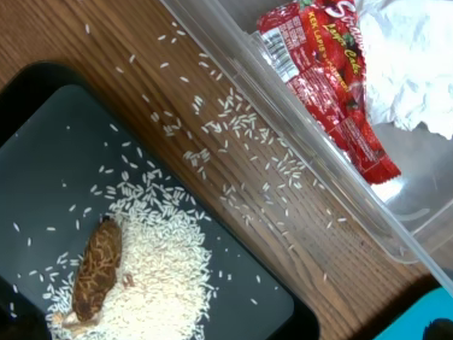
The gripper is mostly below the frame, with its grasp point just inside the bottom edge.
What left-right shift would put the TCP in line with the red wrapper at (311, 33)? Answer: 4.5 centimeters to the right
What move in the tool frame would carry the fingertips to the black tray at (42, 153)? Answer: 14.2 centimeters to the left, 2.4 centimeters down and 19.5 centimeters forward
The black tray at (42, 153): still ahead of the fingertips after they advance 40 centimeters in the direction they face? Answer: no
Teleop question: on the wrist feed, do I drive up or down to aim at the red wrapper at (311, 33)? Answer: up
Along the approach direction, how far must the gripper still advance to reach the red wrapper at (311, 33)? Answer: ~19.5 centimeters
